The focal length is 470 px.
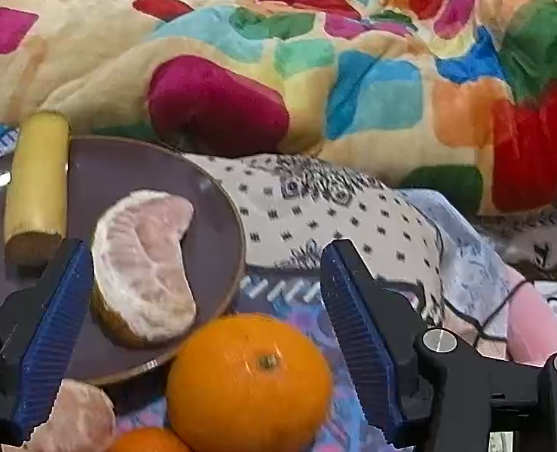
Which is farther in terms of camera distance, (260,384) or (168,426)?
(168,426)

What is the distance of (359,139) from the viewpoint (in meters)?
0.509

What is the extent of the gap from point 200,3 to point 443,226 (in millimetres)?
500

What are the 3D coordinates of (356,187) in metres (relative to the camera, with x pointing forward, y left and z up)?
(0.322, -0.055, 0.026)

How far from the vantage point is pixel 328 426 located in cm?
20.4

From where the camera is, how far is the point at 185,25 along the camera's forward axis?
1.665 ft

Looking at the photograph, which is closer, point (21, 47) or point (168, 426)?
point (168, 426)

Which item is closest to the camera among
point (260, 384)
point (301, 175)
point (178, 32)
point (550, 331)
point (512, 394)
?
point (512, 394)

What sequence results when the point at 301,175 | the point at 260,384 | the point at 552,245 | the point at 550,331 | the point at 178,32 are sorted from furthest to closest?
the point at 552,245 > the point at 178,32 > the point at 550,331 > the point at 301,175 > the point at 260,384

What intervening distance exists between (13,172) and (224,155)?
0.268m

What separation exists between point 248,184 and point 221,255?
0.075 metres

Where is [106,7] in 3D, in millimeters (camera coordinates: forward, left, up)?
(547, 228, 292)

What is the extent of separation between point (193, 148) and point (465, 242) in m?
0.302

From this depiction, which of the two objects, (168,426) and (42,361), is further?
(168,426)

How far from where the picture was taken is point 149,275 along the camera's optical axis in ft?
0.715

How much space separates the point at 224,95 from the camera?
1.477 feet

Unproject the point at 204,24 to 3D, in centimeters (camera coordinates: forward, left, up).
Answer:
(52.0, 8.6, 24.2)

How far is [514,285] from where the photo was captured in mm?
481

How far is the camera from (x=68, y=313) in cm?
9.3

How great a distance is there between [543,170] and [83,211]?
0.483 meters

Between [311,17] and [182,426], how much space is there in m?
0.628

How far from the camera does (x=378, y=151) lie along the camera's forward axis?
19.75 inches

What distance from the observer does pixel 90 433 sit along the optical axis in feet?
0.516
